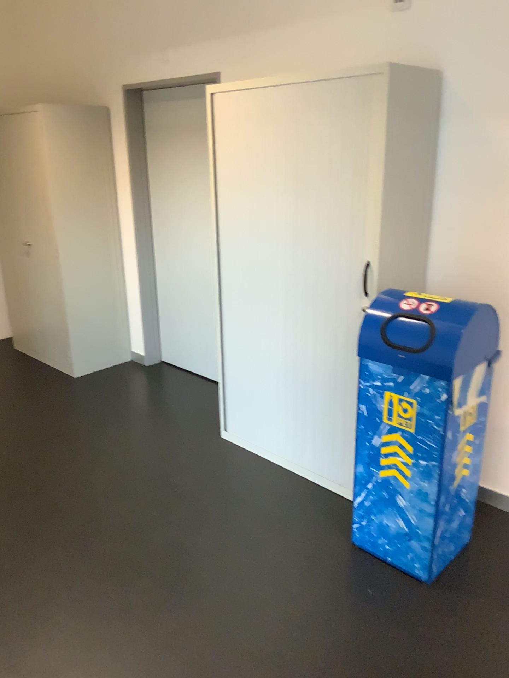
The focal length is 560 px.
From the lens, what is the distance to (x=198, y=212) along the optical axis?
3.82 metres

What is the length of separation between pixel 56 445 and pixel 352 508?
5.76 ft

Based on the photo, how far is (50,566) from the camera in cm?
227

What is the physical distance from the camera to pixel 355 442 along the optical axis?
237 cm

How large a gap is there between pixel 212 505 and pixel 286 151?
1670mm

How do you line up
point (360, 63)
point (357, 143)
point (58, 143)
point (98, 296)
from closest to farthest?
1. point (357, 143)
2. point (360, 63)
3. point (58, 143)
4. point (98, 296)

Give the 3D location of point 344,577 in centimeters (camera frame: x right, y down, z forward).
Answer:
(36, 96, 221)

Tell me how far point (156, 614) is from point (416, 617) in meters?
0.93

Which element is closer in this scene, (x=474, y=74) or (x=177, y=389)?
(x=474, y=74)

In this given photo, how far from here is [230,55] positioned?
10.3 feet

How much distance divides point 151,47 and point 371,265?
90.8 inches

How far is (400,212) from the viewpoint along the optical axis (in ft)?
7.59

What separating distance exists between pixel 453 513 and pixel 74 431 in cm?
221

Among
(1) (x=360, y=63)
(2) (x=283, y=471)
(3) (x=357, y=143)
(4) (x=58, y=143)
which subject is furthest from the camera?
(4) (x=58, y=143)

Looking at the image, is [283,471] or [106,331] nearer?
[283,471]

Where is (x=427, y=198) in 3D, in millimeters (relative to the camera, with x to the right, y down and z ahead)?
(742, -570, 2414)

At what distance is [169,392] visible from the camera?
394 cm

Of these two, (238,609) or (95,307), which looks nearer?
(238,609)

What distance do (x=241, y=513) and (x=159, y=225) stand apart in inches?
92.4

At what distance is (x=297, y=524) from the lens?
8.28 feet

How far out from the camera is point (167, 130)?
3.86m

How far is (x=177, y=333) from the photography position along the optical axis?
14.1 feet

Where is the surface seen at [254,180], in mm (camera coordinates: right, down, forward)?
(5, -718, 2670)
